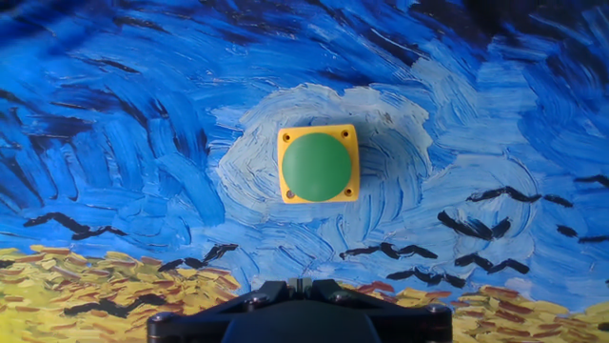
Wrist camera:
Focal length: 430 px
**Does the round green plastic push-button measure less than 1 inch from side to side? Yes or no?**
no

**What distance separates the round green plastic push-button from the camera in inches? Round it.**
14 inches

